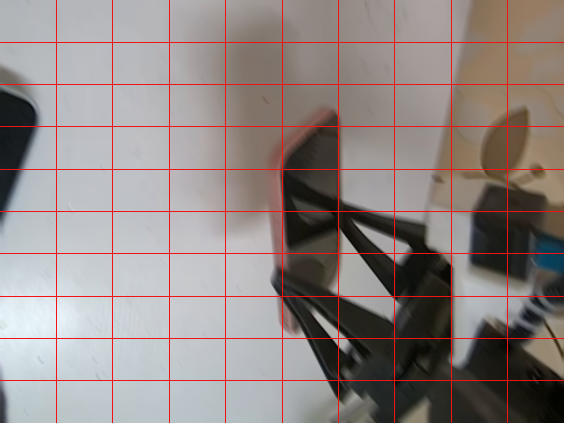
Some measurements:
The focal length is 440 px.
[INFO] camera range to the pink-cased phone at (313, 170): 0.30 m
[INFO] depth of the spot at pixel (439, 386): 0.10 m
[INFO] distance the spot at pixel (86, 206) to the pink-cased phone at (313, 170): 0.15 m
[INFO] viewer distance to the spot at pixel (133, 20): 0.24 m
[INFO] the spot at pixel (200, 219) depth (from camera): 0.34 m
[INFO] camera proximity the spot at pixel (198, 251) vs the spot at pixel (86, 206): The spot at pixel (86, 206)
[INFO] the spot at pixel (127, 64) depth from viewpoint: 0.25 m
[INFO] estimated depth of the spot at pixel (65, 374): 0.28 m
